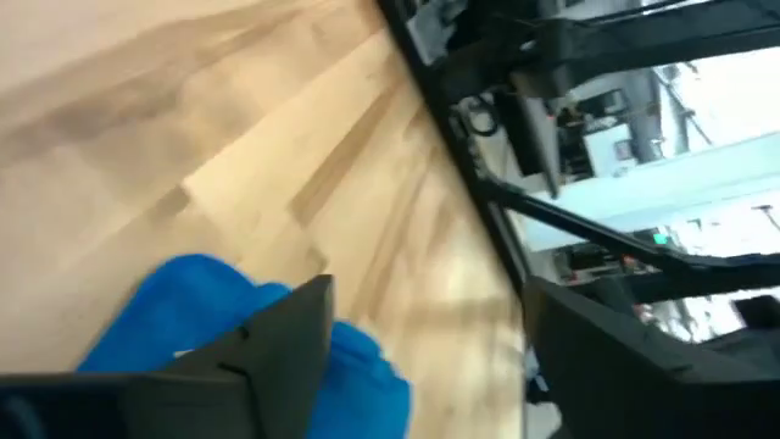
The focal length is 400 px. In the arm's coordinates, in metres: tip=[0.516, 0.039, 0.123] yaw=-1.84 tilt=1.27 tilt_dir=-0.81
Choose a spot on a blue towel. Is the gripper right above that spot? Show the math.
Blue towel: at (196, 299)
Where the gripper would land: (191, 351)
Error right in the image ≈ -0.006 m
Error up in the image ≈ 0.019 m
Image right, in the arm's axes = (cos(yaw), sin(yaw)) = (cos(-1.84), sin(-1.84)) = (-0.266, -0.964)
Image up, in the arm's axes = (-sin(yaw), cos(yaw)) = (0.964, -0.266)
Move = error right * image right + error up * image up = -0.006 * (-0.266, -0.964) + 0.019 * (0.964, -0.266) = (0.020, 0.001) m
Goal = tip + move = (0.516, 0.039) + (0.020, 0.001) = (0.536, 0.040) m
Distance to move = sqrt(0.020^2 + 0.001^2) = 0.02002 m
Lined up (within 0.02 m)? 0.02002 >= 0.02, so no
